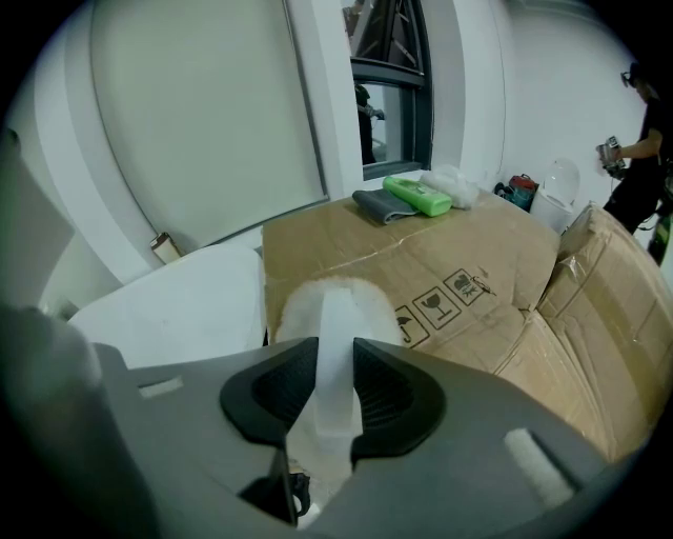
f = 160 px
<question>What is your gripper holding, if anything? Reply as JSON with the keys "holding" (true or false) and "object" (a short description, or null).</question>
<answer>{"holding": true, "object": "white handle of an item with a fluffy white head"}</answer>
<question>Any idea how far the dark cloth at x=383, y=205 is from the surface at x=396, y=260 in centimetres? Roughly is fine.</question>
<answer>14 cm</answer>
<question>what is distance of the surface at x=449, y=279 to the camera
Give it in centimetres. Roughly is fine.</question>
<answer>22 cm</answer>
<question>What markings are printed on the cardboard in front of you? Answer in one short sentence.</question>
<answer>It has a row of black square shipping symbols, including a glass and an umbrella.</answer>
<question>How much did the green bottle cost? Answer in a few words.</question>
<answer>Can't tell from the photo.</answer>
